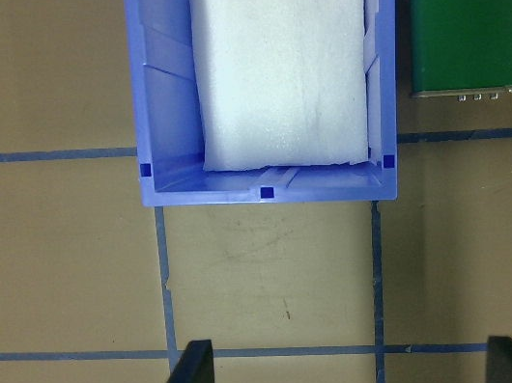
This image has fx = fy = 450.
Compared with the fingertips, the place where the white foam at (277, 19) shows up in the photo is higher.
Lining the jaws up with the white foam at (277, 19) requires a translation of 2 inches left and 7 inches up.
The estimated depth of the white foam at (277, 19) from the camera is 17 inches.
